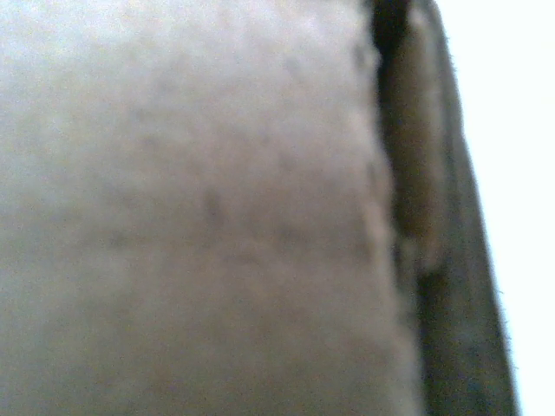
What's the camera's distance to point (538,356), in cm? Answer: 20 cm
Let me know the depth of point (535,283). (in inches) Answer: 8 in
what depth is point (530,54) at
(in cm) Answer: 25 cm
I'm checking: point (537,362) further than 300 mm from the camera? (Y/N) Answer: N
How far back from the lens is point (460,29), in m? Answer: 0.24 m
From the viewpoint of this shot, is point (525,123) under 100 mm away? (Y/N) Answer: N
